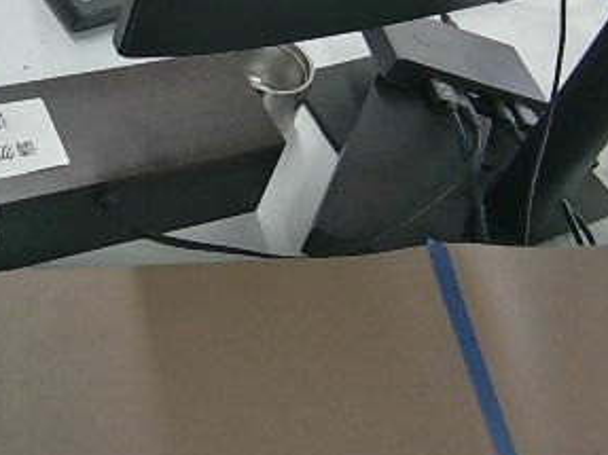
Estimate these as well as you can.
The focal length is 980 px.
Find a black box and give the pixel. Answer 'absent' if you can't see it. column 136, row 172
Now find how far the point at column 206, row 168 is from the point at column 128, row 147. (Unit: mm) Somewhere around 46 millimeters.
